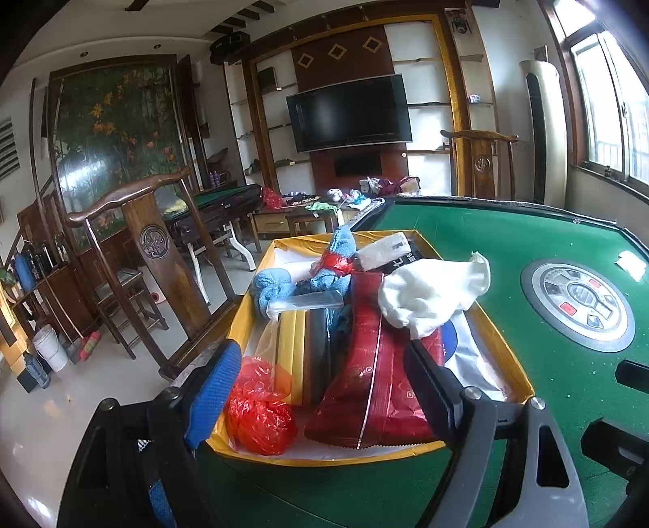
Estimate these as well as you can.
Estimate depth: point <497, 286>. I need it in centimeters. No need to be exact.

28 cm

If I'm looking through this camera, how far away is point <337, 154>? I need it in centimeters. No need to be exact.

246 cm

Tell me how far it is between point <324, 94> and point <348, 481>. I need it in centimeters. No need to be exact.

276 cm

Roughly how far is point <361, 174> from point <188, 333> in the actual scene? I need it in centimeters. No need to be exact.

233 cm

Report the point-to-point distance between point <337, 154> and point <427, 345>. I need it in centimeters. No need to be exact.

266 cm

For this image, is point <324, 94> less than 100 cm away from the camera? Reply YES or NO.

NO

Compare the depth of point <427, 345> and point <188, 333>. Which is farther?

point <188, 333>

